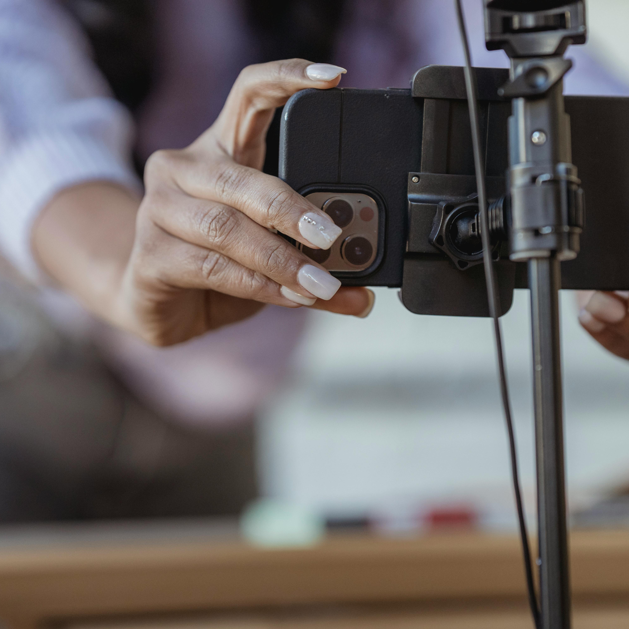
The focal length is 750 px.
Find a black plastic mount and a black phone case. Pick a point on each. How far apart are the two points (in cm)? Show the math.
Black plastic mount: pixel (453, 200), depth ~ 29.3 cm
Black phone case: pixel (395, 154), depth ~ 30.0 cm
Difference across the image ~ 2.9 cm
Depth difference = 30.0 - 29.3 = 0.7 cm
Distance = sqrt(difference across the image**2 + depth difference**2) = sqrt(2.9**2 + 0.7**2) = 3.0 cm
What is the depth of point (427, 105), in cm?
29.1
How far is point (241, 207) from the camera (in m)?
0.301
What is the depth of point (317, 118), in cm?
29.6
